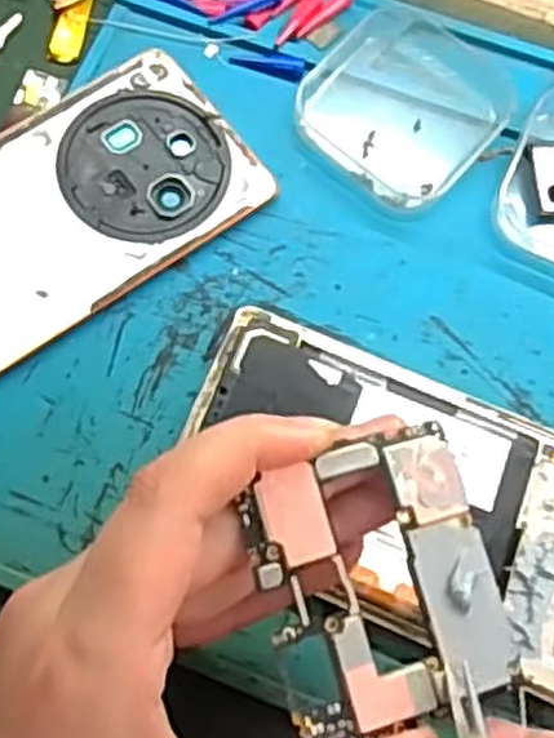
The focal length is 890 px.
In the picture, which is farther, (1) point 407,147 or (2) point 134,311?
(1) point 407,147

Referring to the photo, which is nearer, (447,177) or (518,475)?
(518,475)

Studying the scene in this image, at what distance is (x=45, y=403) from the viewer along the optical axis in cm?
27.4

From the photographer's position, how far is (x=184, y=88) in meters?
0.312

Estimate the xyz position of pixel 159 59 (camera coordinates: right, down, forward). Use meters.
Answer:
(-0.043, -0.113, 0.313)

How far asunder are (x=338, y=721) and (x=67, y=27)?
0.820 feet

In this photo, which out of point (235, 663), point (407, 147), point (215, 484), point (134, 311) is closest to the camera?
point (215, 484)

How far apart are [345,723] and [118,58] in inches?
9.05

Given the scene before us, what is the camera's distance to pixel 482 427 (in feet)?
0.928

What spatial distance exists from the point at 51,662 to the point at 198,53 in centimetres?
22.1

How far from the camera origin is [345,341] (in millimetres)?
293

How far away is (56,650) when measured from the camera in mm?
188

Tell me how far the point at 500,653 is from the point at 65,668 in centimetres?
10.3

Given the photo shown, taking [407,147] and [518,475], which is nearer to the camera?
[518,475]

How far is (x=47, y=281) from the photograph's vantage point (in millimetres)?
283

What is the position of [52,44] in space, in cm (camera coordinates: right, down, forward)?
(-8.4, -12.1, 31.5)

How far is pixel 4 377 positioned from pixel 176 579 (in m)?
0.111

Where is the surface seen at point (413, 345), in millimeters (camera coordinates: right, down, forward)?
(43, -9, 297)

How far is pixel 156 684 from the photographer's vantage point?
19.1 cm

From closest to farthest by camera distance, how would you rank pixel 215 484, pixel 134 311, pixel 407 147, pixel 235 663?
pixel 215 484 < pixel 235 663 < pixel 134 311 < pixel 407 147

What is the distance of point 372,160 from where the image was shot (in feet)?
1.027

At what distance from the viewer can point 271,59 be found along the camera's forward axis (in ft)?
1.049

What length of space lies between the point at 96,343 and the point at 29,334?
0.85 inches
